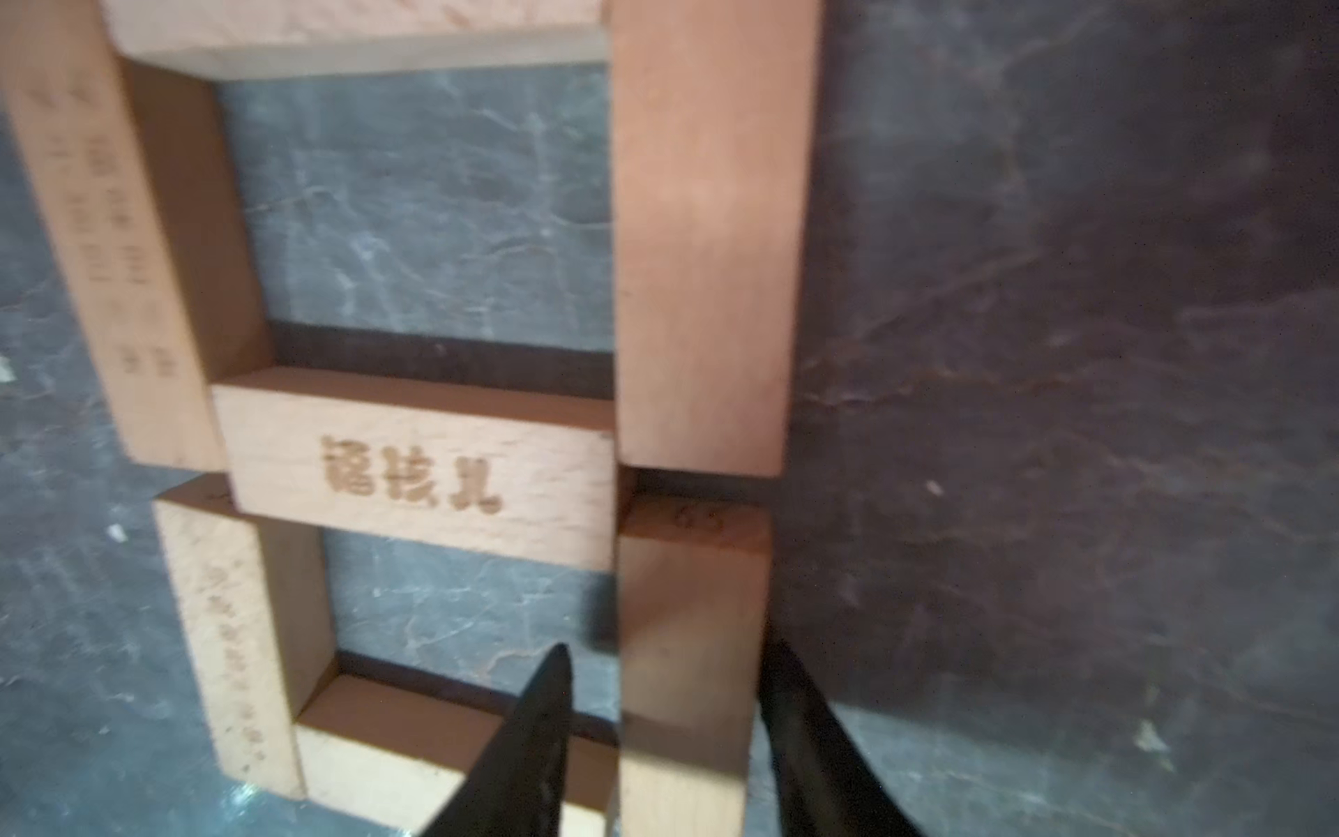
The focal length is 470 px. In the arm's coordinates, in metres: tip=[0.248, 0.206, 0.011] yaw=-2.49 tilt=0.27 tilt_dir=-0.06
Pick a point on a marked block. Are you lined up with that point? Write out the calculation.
Marked block: at (694, 550)
Going straight down, the gripper lands at: (665, 678)
Offset right in the picture ≈ 0.006 m
Offset up in the picture ≈ 0.034 m
Picture right, in the arm's axes = (cos(yaw), sin(yaw)) = (cos(-2.49), sin(-2.49)) = (-0.795, -0.606)
Picture up, in the arm's axes = (-sin(yaw), cos(yaw)) = (0.606, -0.795)
Move = offset right × picture right + offset up × picture up = 0.006 × (-0.795, -0.606) + 0.034 × (0.606, -0.795) = (0.016, -0.031) m
Target = tip + move = (0.248, 0.206) + (0.016, -0.031) = (0.264, 0.175) m
Length of the move = √(0.016² + (-0.031)²) = 0.035 m
Lined up (within 0.02 m)? 0.035 ≥ 0.02, so no
